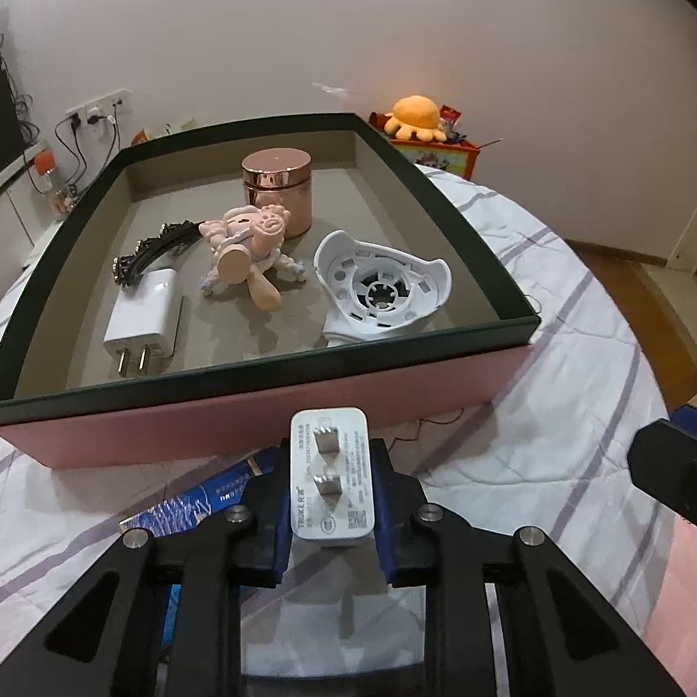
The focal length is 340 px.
If the white charger block at [332, 486] were picked up and set down right beside the rose-gold canister, would it have moved mostly toward the camera or away from the camera?
A) toward the camera
B) away from the camera
B
If pixels are streamed from the bottom row upward, does the rose-gold canister arrive before the white charger block at [332, 486]?
A) no
B) yes
A
